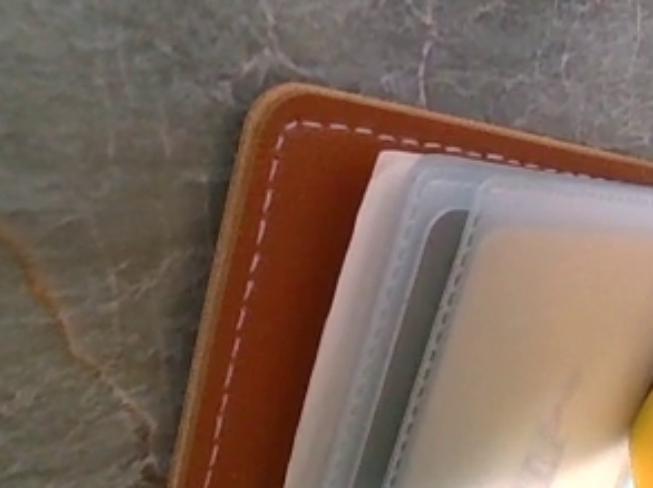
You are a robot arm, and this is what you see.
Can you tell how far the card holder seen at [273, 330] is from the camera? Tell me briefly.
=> Around 95 millimetres.
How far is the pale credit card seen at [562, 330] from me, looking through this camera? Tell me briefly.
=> About 112 millimetres from the camera.
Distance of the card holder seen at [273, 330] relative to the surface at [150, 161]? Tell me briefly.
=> About 23 millimetres apart.
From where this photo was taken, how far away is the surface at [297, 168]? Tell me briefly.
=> Roughly 88 millimetres.
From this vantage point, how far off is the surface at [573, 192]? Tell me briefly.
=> 105 millimetres, roughly.
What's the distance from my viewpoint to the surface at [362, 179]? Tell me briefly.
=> 93 millimetres or so.
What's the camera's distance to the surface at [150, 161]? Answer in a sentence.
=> The surface at [150, 161] sits about 83 millimetres away.
